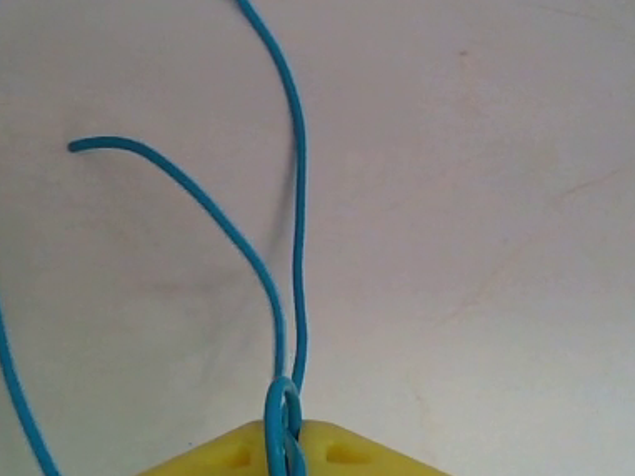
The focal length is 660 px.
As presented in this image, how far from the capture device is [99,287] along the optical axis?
10.8 centimetres

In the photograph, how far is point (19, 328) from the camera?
0.332 feet

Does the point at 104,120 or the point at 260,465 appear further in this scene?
the point at 104,120

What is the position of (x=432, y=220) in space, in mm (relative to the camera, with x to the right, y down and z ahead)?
(25, -4, 146)

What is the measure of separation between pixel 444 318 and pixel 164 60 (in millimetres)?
80

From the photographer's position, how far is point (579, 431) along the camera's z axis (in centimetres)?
16.6

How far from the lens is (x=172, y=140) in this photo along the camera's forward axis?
0.12 metres

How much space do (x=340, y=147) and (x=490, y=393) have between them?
0.218ft

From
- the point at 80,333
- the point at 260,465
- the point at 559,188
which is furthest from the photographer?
the point at 559,188

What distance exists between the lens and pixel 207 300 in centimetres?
11.8

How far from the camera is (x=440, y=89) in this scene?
0.15 metres

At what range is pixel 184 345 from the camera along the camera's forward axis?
0.12 meters

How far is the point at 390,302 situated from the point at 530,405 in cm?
4.8

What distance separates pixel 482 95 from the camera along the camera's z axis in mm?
155

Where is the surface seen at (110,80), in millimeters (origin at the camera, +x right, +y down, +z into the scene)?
(-36, -27, 110)

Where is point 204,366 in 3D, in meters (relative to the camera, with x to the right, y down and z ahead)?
(-0.020, 0.023, 0.117)

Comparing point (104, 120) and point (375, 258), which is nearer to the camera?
point (104, 120)

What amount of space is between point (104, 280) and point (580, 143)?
12.6cm

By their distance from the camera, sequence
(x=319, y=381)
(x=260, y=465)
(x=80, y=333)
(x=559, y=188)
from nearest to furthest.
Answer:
(x=260, y=465) < (x=80, y=333) < (x=319, y=381) < (x=559, y=188)

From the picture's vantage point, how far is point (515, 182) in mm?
159

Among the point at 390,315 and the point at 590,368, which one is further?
the point at 590,368

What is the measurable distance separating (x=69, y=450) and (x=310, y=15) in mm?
93

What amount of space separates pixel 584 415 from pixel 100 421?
119 millimetres
